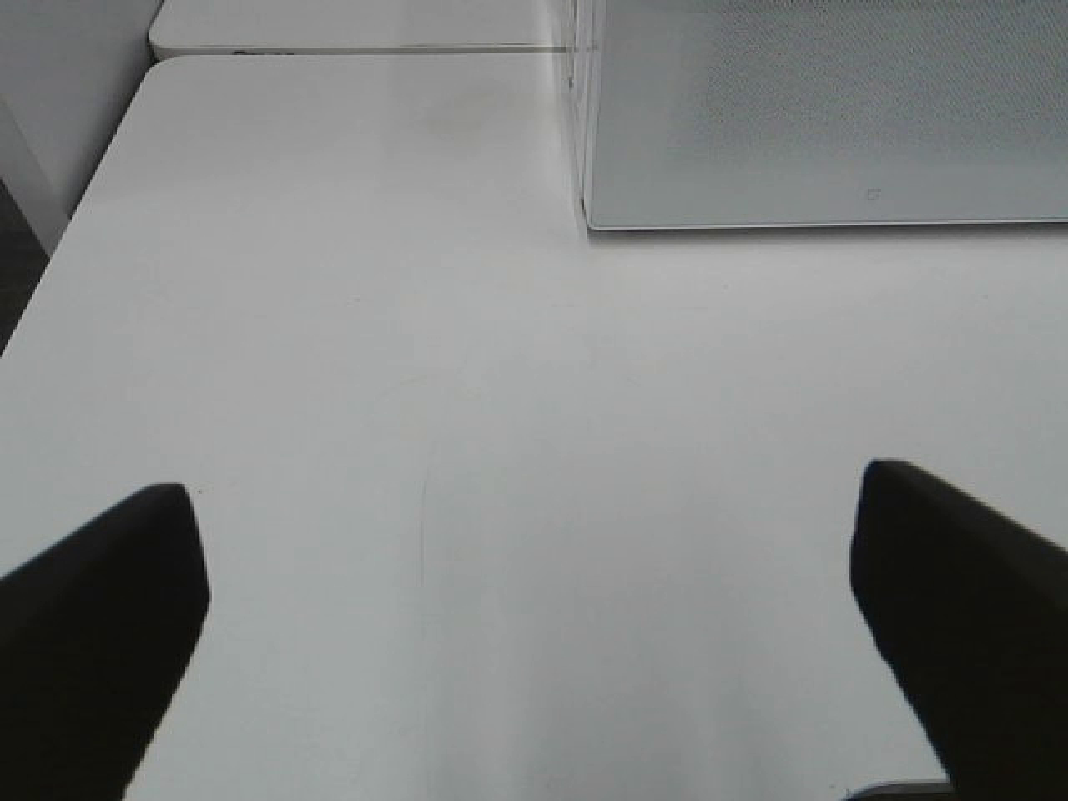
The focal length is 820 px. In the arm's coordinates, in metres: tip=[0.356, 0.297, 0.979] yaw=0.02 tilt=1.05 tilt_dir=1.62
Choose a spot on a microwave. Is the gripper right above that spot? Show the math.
Microwave: at (725, 112)
Going straight down, the gripper lands: below the picture
Offset right in the picture ~ 0.105 m
Offset up in the picture ~ 0.354 m
Picture right, in the arm's axes = (cos(yaw), sin(yaw)) = (cos(0.02), sin(0.02)) = (1.000, 0.020)
Picture up, in the arm's axes = (-sin(yaw), cos(yaw)) = (-0.020, 1.000)
Move = offset right * picture right + offset up * picture up = 0.105 * (1.000, 0.020) + 0.354 * (-0.020, 1.000) = (0.098, 0.356) m
Goal = tip + move = (0.356, 0.297) + (0.098, 0.356) = (0.454, 0.653) m
Distance to move = sqrt(0.098**2 + 0.356**2) = 0.369 m
Lined up (within 0.02 m)? 0.369 >= 0.02, so no
